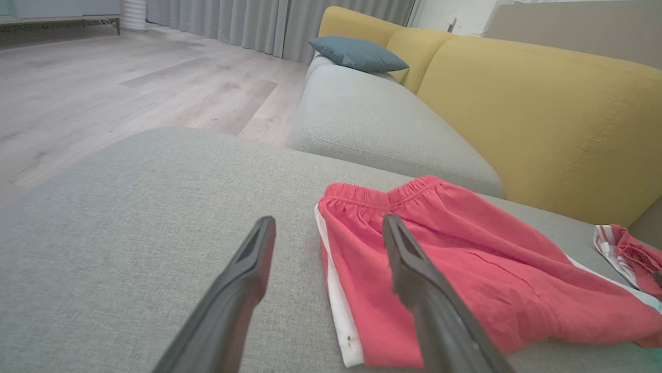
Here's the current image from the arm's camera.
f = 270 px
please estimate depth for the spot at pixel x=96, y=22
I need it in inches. 96.9
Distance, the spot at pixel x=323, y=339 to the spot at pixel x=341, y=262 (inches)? 2.2
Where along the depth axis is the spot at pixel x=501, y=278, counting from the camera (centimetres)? 21.6
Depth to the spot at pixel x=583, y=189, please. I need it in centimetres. 61.3
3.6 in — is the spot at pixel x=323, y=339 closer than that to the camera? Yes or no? No
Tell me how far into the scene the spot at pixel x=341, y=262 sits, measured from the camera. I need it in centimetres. 20.8
